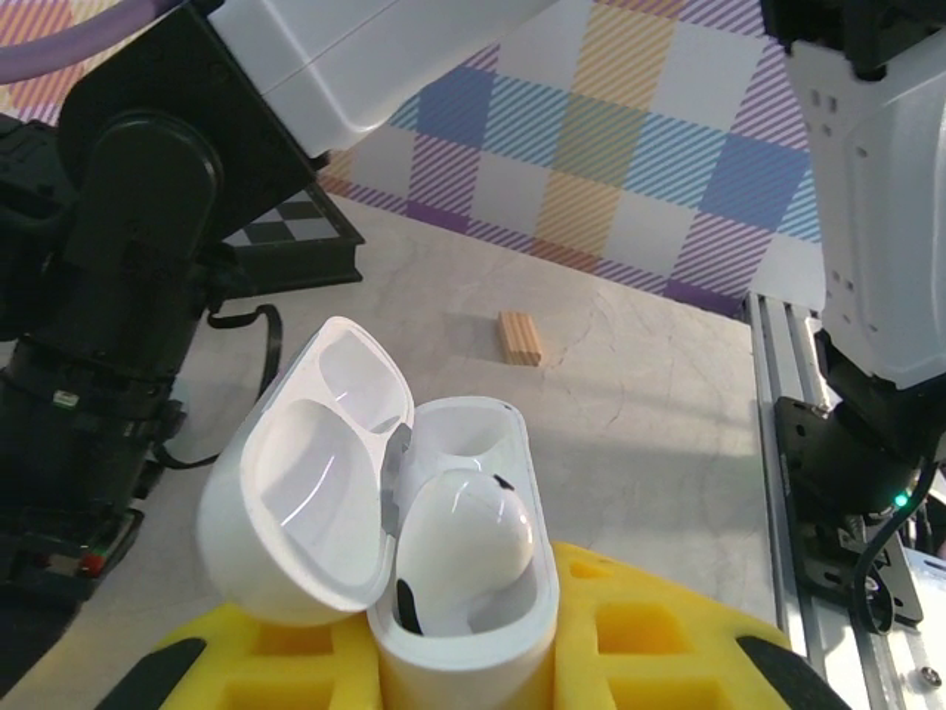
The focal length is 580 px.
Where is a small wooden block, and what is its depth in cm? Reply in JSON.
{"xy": [519, 337], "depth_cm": 49.8}
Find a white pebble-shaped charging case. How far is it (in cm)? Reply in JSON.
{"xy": [473, 621], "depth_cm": 6.1}
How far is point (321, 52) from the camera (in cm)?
16.4
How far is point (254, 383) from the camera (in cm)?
42.3
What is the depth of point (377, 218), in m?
0.679
